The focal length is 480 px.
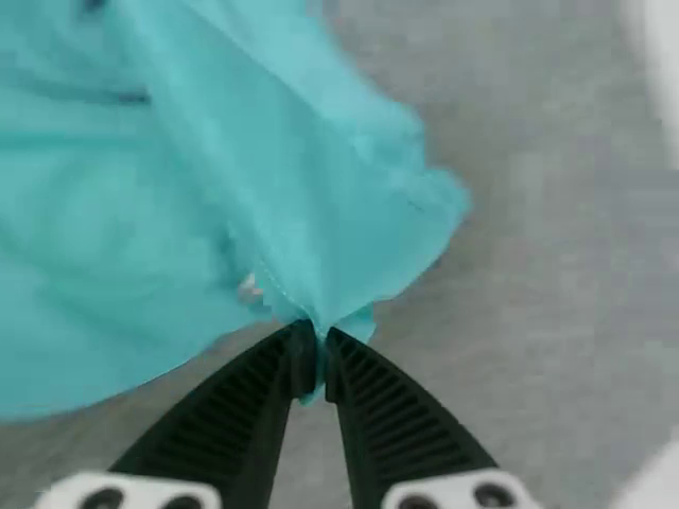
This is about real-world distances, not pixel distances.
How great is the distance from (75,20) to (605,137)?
31.0 centimetres

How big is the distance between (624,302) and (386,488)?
363 mm

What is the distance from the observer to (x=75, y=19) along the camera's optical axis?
0.172 m

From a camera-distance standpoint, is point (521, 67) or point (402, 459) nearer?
point (402, 459)

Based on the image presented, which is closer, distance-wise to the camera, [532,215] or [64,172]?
[64,172]

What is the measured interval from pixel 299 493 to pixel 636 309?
29.2cm

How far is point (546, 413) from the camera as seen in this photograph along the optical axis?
1.223 ft

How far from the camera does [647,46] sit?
0.316 metres

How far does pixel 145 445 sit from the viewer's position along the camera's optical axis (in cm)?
8.3

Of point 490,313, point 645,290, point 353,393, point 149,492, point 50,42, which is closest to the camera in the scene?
point 149,492

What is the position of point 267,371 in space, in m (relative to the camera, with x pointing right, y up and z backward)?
(-0.019, -0.027, -0.111)

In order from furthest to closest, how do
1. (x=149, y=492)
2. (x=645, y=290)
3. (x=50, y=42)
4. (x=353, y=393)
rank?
(x=645, y=290), (x=50, y=42), (x=353, y=393), (x=149, y=492)

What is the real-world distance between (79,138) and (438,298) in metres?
0.210

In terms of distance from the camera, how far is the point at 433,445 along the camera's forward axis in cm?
8.7

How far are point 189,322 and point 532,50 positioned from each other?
0.243 m

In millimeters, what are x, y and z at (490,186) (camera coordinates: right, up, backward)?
(86, 42, -294)

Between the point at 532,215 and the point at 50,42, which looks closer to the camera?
the point at 50,42

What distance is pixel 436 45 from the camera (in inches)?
10.04

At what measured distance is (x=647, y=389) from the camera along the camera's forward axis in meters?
0.417

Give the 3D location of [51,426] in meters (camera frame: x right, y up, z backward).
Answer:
(-0.140, -0.081, -0.224)

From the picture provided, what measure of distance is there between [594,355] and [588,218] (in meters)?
0.115

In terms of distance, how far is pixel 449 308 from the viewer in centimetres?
30.6

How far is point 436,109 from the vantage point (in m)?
0.265
